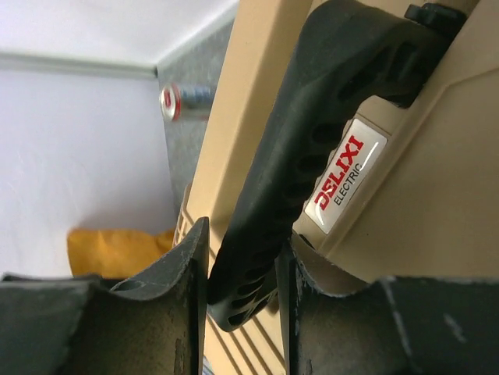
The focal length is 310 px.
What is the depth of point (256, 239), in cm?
11.0
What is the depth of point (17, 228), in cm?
64.6
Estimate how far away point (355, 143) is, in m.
0.151
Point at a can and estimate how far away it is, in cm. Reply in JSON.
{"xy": [184, 101], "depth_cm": 42.5}
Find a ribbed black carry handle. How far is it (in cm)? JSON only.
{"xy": [357, 52], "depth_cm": 7.8}
